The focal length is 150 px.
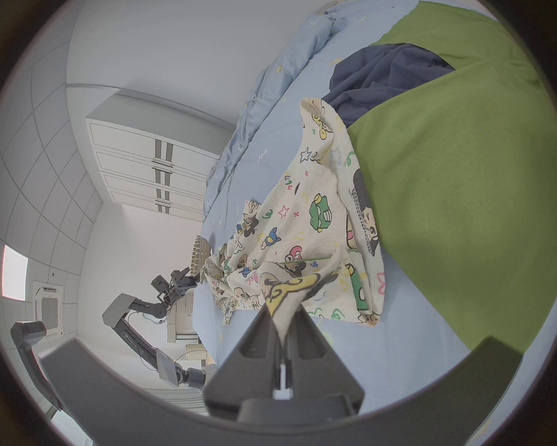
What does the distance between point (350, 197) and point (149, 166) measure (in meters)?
1.946

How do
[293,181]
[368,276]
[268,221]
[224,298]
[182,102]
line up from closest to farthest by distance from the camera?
[368,276] → [293,181] → [268,221] → [224,298] → [182,102]

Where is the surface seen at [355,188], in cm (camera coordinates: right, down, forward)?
(6.2, -2.8, 11.0)

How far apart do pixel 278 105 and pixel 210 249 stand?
0.744 metres

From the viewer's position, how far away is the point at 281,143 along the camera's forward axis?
34.9cm

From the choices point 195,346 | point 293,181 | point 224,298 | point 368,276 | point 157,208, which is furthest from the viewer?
point 195,346

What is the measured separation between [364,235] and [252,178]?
0.409 meters

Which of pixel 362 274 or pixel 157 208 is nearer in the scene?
pixel 362 274

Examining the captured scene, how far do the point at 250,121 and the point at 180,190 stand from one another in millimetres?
1582

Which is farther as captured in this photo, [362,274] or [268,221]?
[268,221]

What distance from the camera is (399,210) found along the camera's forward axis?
0.278 feet

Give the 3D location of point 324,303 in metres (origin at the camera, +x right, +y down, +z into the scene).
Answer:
(0.050, 0.087, 0.147)

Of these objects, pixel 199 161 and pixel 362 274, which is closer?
pixel 362 274

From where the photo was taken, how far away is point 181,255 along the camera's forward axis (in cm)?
259.0

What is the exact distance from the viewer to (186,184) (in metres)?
1.605

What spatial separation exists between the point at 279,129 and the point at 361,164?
35.2 cm

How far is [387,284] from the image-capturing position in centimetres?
11.1

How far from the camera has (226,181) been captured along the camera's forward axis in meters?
0.833

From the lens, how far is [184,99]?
44.19 inches

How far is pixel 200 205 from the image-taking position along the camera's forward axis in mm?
2043

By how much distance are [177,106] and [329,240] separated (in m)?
1.974

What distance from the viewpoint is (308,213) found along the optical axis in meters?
0.199

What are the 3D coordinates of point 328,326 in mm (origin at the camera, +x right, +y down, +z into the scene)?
(58, 117, 146)
